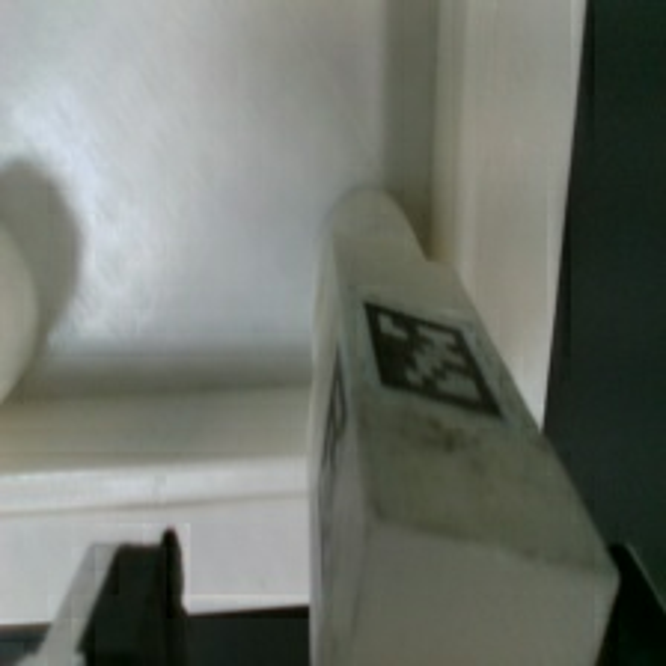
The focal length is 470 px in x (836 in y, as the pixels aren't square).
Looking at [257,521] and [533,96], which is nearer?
[533,96]

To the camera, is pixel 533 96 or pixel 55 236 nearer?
pixel 533 96

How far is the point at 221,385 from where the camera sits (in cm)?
14.4

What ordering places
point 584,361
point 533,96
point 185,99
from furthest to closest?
point 584,361 → point 185,99 → point 533,96

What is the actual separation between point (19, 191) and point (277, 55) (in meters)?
0.07

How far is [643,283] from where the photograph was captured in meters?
0.15

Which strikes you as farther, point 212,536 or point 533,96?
point 212,536

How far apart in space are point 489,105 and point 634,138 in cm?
6.4

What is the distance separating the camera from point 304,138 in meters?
0.13

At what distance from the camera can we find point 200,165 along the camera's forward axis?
0.428ft

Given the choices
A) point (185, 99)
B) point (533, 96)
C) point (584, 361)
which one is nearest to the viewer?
point (533, 96)

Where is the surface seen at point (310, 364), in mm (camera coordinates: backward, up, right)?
(-144, -6, -8)

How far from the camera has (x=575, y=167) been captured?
14.0cm

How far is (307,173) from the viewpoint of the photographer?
0.13 metres

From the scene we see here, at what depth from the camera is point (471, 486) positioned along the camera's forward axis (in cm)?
6.0

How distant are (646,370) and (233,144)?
0.14 meters

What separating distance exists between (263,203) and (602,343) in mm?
111

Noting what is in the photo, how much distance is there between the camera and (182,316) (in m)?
0.14

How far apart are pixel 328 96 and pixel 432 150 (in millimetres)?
31

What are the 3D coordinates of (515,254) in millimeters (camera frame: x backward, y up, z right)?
(-114, 10, 43)

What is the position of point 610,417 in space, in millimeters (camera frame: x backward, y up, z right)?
(-159, -17, 92)

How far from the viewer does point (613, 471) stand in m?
0.16

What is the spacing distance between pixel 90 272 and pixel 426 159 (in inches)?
3.84
